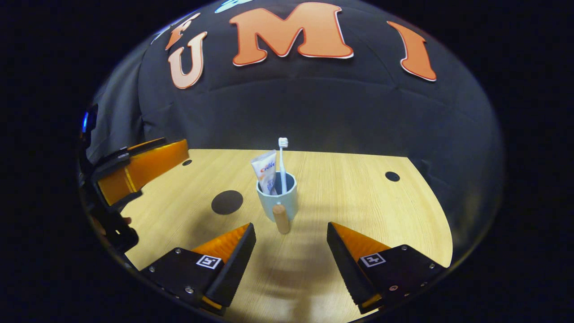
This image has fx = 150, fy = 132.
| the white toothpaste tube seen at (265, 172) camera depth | 21.1 centimeters |
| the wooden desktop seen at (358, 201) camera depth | 29.8 centimeters |
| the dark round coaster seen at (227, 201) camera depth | 33.4 centimeters |
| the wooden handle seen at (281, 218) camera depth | 20.1 centimeters |
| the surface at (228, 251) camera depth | 8.9 centimeters |
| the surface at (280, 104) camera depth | 40.4 centimeters |
